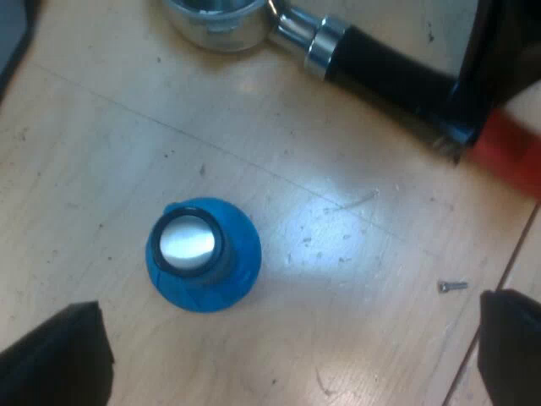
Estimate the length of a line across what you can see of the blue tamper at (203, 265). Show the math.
Real span ≈ 4.9 cm
Opposite edges: (203, 198), (203, 311)
Apparent span = 311 − 198 = 113 px
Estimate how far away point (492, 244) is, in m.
0.242
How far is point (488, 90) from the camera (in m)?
0.219
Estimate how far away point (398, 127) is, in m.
0.246
